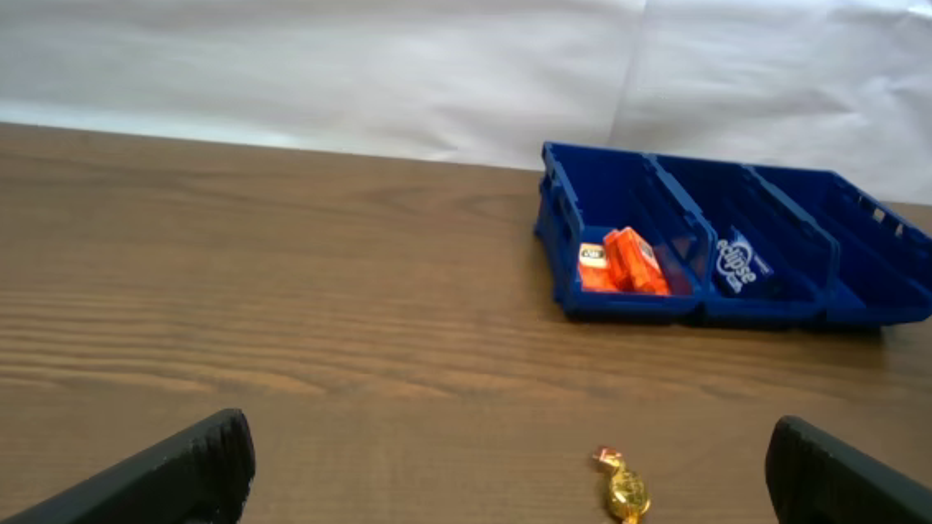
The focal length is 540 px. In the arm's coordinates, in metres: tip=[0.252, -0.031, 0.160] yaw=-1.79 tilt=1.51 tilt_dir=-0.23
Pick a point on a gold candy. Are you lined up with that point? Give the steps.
Gold candy: pixel (629, 496)
Spot straight below the gripper: below the picture
Gap right in the picture ≈ 0.083 m
Gap up in the picture ≈ 0.109 m
Picture right, in the arm's axes = (cos(yaw), sin(yaw)) = (cos(-1.79), sin(-1.79)) = (-0.217, -0.976)
Picture up, in the arm's axes = (-sin(yaw), cos(yaw)) = (0.976, -0.217)
Move = gap right × picture right + gap up × picture up = 0.083 × (-0.217, -0.976) + 0.109 × (0.976, -0.217) = (0.088, -0.105) m
New position = tip + move = (0.252, -0.031) + (0.088, -0.105) = (0.340, -0.136) m
Length of the move = √(0.088² + (-0.105)²) = 0.137 m
Lined up (within 0.02 m)? 0.137 ≥ 0.02, so no
